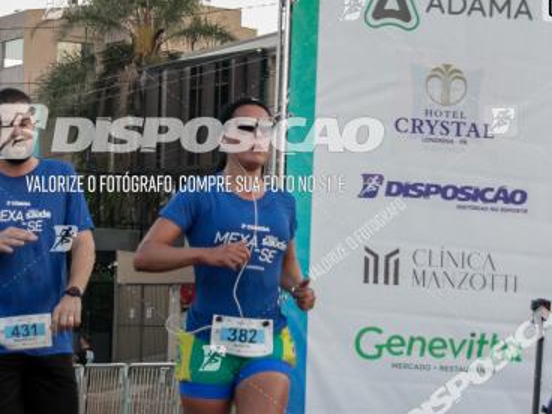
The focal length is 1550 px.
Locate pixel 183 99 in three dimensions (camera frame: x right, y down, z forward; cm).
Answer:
(-255, -297, 4277)

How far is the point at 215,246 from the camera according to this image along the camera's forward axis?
6.65 metres

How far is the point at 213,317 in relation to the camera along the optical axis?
6523mm

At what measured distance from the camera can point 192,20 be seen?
40.6 metres

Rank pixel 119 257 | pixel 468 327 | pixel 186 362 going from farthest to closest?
1. pixel 119 257
2. pixel 468 327
3. pixel 186 362

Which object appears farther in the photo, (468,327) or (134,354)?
(134,354)

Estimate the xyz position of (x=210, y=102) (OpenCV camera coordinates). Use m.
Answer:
(-1.80, -2.87, 42.62)

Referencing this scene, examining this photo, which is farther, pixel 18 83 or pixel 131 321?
pixel 18 83

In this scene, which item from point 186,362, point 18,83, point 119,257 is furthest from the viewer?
point 18,83

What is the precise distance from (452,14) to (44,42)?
41690mm

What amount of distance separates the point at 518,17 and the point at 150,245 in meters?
2.35

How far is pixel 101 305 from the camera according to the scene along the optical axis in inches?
1665

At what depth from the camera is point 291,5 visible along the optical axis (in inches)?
297

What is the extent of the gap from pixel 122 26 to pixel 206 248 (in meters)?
34.9

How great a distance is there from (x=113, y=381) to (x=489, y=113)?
22.6 feet

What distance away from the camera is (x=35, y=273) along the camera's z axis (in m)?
6.81

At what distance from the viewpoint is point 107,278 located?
138ft

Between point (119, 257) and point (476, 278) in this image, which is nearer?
point (476, 278)

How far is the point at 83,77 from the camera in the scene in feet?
135

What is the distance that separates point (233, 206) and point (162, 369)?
6.00m

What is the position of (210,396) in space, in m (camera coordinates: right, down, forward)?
(-0.27, 0.80, 6.52)

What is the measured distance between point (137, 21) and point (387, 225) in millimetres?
33903

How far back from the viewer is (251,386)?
647 cm
